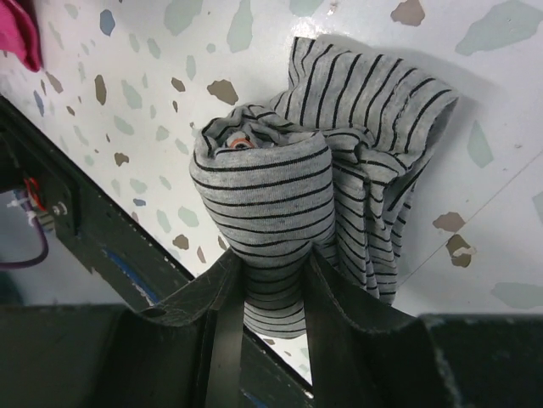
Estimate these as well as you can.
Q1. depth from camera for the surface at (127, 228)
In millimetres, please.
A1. about 271 millimetres

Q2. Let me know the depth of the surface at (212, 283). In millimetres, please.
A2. about 96 millimetres

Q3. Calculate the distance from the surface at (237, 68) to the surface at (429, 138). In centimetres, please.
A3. about 8.9 centimetres

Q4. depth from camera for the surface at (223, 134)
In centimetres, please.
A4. about 11.6 centimetres

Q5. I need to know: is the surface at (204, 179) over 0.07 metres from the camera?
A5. yes

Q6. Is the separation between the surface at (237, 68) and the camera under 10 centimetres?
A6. no

